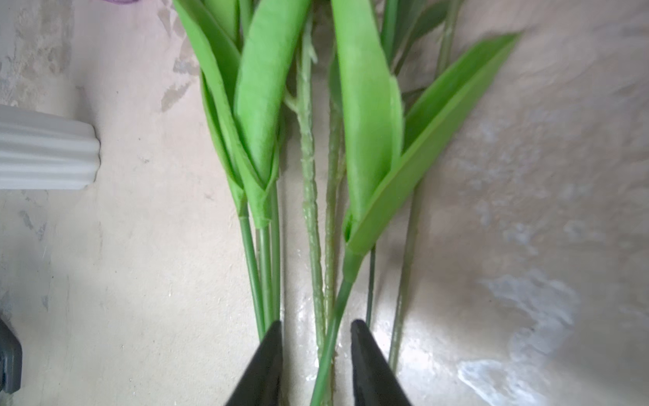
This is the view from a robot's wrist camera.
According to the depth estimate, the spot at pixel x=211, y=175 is 18 cm from the camera.
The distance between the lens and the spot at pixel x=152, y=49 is 19 cm.
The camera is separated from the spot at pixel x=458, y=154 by 12 cm.
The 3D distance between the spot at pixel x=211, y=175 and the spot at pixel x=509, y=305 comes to 18 cm.
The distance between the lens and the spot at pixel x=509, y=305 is 11 cm.
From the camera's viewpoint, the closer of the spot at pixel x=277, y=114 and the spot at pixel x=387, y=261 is the spot at pixel x=277, y=114.
